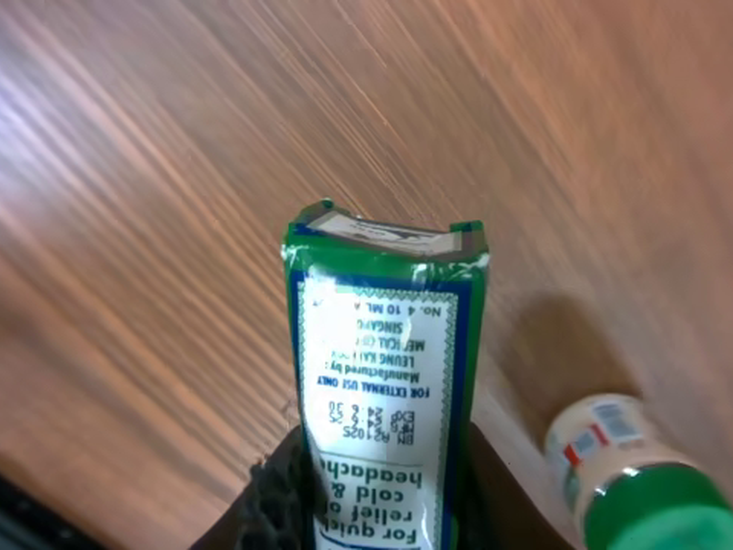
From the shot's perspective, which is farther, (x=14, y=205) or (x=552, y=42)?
(x=14, y=205)

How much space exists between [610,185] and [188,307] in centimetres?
22.2

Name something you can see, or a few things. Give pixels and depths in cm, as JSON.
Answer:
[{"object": "slim green-and-white carton", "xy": [385, 367], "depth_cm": 7.3}]

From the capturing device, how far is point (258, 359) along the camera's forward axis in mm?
273

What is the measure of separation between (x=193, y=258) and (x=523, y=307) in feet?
0.563

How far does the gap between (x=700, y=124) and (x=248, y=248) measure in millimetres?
226

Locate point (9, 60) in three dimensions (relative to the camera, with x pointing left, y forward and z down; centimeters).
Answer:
(15.6, 22.3, -9.4)

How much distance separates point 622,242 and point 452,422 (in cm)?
21.1

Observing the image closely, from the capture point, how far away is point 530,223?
0.797 ft

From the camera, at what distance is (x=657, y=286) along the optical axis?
0.254 m

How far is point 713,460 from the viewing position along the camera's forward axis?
0.959ft

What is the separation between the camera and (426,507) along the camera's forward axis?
78 millimetres

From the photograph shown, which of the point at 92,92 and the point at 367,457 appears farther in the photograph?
the point at 92,92

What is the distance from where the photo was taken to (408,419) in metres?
0.075

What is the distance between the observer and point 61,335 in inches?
10.62

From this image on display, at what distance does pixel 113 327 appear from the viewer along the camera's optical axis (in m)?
0.268

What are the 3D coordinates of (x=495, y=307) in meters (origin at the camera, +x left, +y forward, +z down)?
(-0.068, 0.259, 0.017)

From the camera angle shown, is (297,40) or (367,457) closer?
(367,457)
